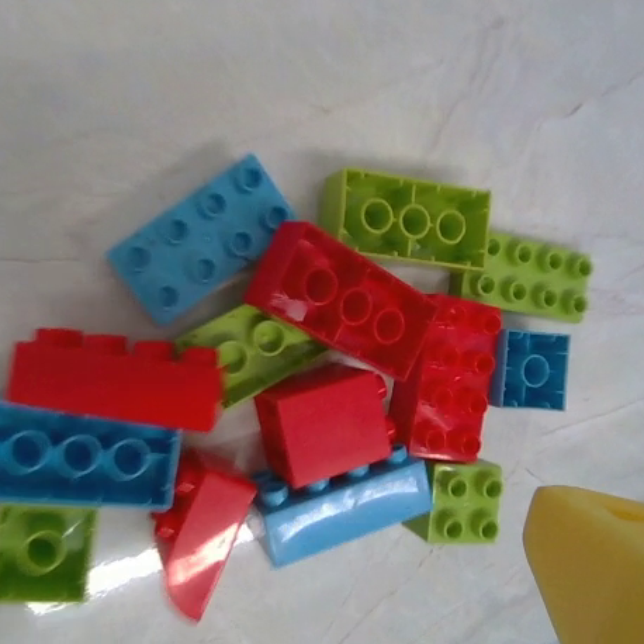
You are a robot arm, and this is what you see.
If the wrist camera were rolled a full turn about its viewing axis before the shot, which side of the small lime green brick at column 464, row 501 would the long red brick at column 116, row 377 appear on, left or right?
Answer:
left
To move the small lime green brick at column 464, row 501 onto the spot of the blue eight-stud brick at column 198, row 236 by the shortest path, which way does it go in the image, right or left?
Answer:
left
